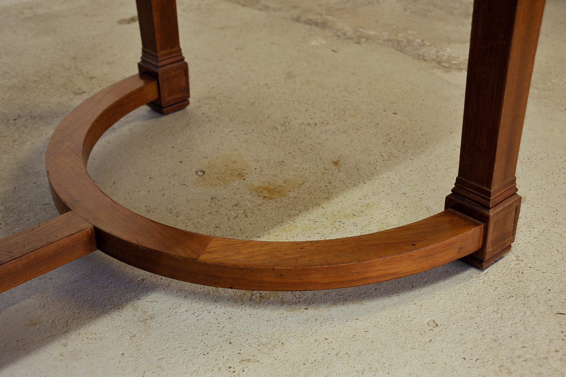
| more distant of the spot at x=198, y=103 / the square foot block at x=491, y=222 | The spot at x=198, y=103. |
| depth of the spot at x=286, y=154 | 1.34 m. |
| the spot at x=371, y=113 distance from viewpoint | 1.47 m. |
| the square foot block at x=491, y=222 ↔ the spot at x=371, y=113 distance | 0.48 m. |
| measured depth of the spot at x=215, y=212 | 1.20 m. |
